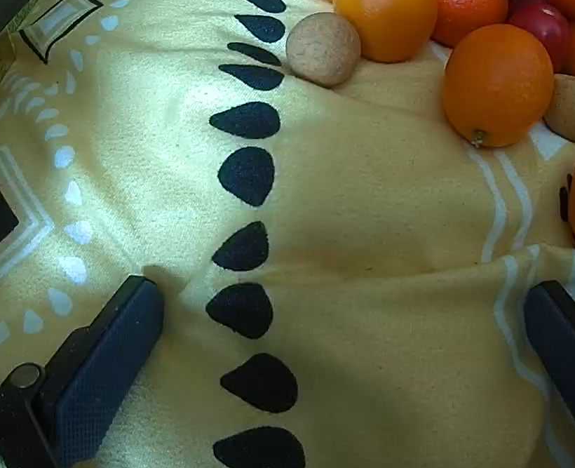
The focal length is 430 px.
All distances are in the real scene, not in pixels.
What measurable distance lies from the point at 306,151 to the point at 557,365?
74 mm

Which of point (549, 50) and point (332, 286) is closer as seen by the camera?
point (332, 286)

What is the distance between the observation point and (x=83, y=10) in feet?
0.453

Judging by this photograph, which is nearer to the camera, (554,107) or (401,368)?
(401,368)

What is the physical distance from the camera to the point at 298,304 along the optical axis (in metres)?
0.087

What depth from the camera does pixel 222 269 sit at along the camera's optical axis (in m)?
0.091

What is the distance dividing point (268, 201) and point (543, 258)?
0.066m

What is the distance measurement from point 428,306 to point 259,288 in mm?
35

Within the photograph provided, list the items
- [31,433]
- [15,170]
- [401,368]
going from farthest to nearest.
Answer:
[15,170] > [401,368] > [31,433]

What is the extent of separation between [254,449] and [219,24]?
0.122 meters

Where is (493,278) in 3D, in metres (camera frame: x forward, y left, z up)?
(0.087, -0.045, -0.011)

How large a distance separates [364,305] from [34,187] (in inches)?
3.58

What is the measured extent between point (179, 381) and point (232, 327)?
16mm

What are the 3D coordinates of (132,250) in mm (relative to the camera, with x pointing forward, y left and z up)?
(95, 36, -5)

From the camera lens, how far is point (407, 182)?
3.86 inches

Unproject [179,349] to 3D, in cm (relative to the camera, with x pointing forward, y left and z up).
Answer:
(8.5, 2.2, -2.4)

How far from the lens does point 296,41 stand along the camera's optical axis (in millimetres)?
115

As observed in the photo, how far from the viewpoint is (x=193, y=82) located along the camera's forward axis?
0.364 ft

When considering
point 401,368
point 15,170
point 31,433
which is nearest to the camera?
point 31,433

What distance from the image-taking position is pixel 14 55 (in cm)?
13.4

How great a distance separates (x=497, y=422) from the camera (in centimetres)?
7.3

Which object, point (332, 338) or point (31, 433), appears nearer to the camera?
point (31, 433)

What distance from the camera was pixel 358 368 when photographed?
79 mm
